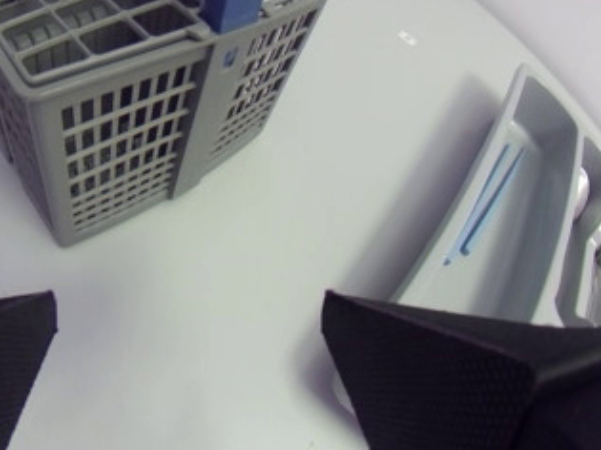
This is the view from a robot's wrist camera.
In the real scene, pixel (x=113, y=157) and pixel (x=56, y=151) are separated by 29 millimeters, point to point.
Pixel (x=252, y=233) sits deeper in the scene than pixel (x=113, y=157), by 87 millimeters.
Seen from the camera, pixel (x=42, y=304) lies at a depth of 84 millimeters.
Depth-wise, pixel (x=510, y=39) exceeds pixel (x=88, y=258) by 339 millimeters.
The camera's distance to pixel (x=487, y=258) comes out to 302 millimeters.
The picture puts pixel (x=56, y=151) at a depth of 124 millimeters.
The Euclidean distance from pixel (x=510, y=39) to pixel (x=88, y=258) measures 605 millimeters.
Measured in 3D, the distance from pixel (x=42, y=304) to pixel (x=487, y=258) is 294 millimeters.
